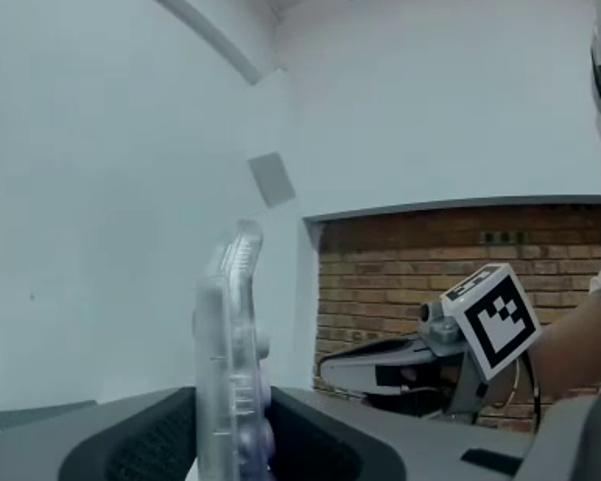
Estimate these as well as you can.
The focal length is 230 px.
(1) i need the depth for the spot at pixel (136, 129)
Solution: 58 cm
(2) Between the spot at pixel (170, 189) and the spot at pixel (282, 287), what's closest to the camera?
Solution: The spot at pixel (170, 189)
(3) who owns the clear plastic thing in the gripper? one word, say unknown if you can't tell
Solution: Unknown
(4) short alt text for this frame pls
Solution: Gripper holding a clear plastic item indoors
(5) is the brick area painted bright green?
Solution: No, it's brown.
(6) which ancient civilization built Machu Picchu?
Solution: The Inca
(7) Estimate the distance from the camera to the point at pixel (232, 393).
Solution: 7 cm
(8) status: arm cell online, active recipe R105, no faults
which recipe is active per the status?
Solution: R105
